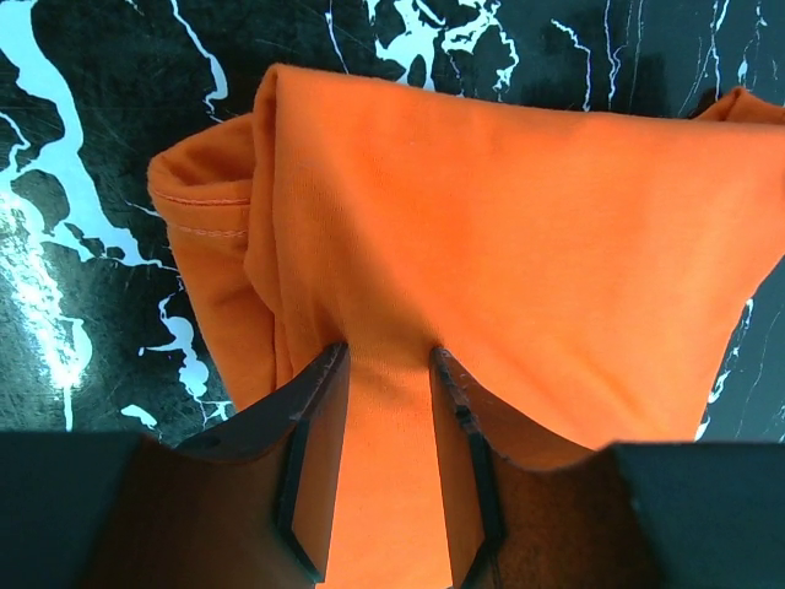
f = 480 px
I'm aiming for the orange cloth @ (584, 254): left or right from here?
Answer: Right
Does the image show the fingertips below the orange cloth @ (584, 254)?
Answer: Yes
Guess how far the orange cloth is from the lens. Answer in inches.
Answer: 6.4 in
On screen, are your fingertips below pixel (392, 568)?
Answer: No
